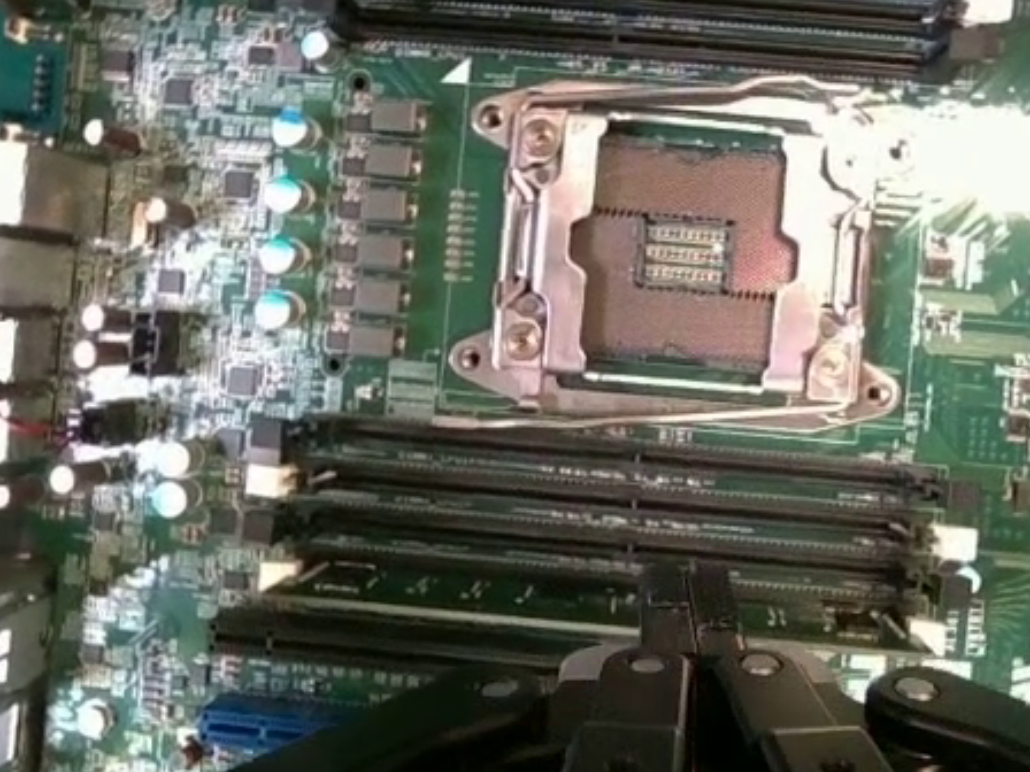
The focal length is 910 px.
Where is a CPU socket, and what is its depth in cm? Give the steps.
Pixel: (683, 258)
Edges: (502, 252), (867, 252)
Span in pixels = 867 − 502 = 365 px
True span ≈ 8.2 cm
Depth = focal length × true span / span in pixels = 910 × 8.2 / 365 = 20.4 cm
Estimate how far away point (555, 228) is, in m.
0.20
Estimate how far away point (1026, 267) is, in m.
0.20
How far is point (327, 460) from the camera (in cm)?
20.4
